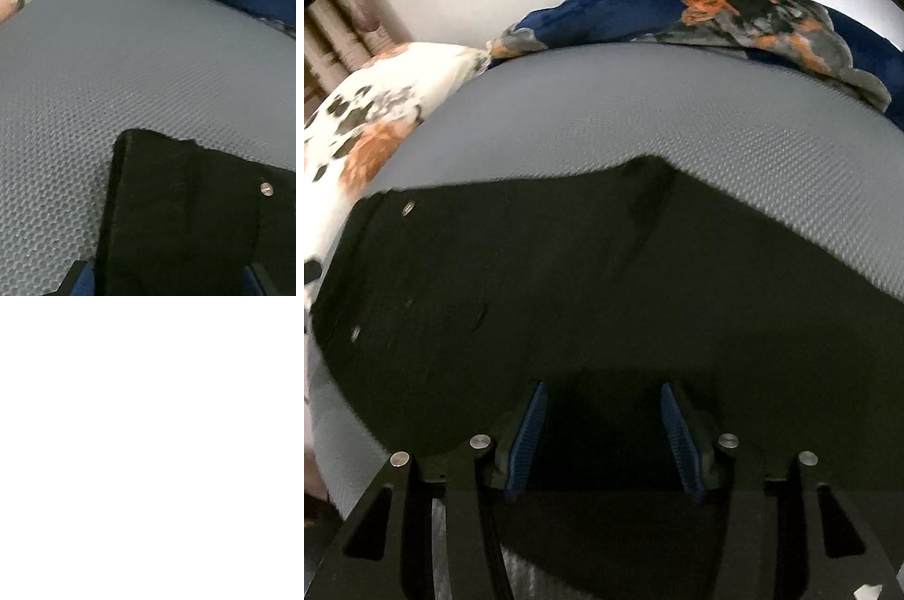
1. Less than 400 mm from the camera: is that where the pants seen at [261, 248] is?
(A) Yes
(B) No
A
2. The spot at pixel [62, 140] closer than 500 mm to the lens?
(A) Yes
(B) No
A
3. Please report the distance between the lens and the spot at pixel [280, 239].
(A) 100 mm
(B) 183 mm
B
